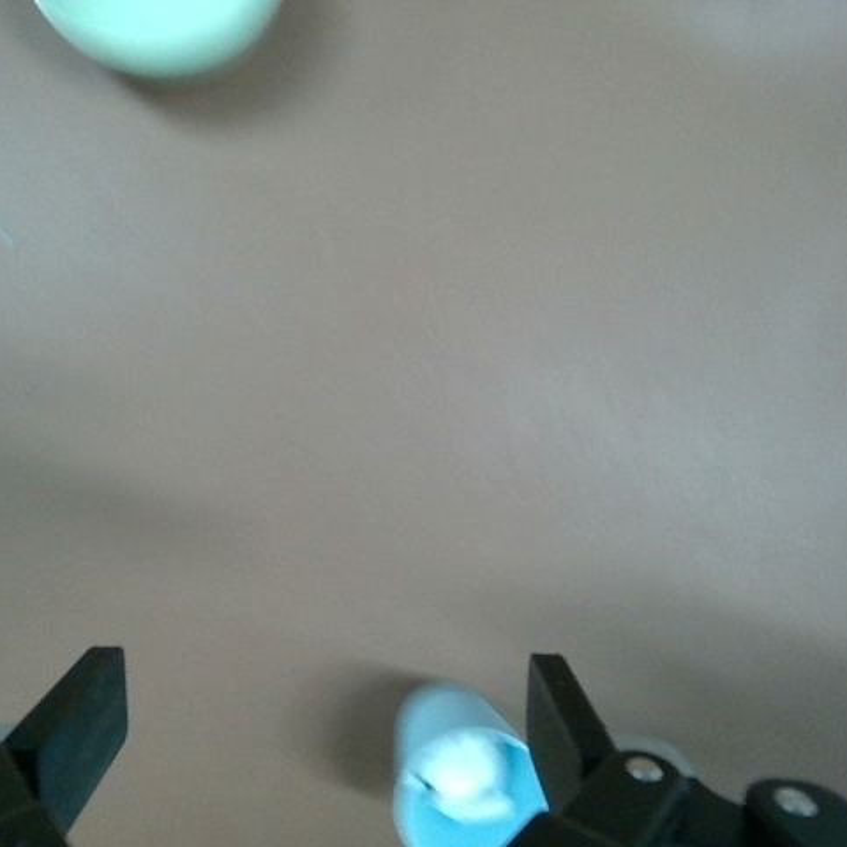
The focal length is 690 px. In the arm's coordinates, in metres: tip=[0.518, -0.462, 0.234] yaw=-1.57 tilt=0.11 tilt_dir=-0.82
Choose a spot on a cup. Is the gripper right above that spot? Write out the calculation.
Cup: pixel (456, 787)
Spot straight below the gripper: (322, 531)
Error right in the image ≈ 0.070 m
Error up in the image ≈ -0.139 m
Image right, in the arm's axes = (cos(yaw), sin(yaw)) = (cos(-1.57), sin(-1.57)) = (0.001, -1.000)
Image up, in the arm's axes = (-sin(yaw), cos(yaw)) = (1.000, 0.001)
Move = error right · image right + error up · image up = 0.070 · (0.001, -1.000) + (-0.139) · (1.000, 0.001) = (-0.139, -0.070) m
Goal = tip + move = (0.518, -0.462) + (-0.139, -0.070) = (0.379, -0.532) m
Distance to move = √((-0.139)² + (-0.070)²) = 0.156 m
Lined up (within 0.02 m)? 0.156 ≥ 0.02, so no
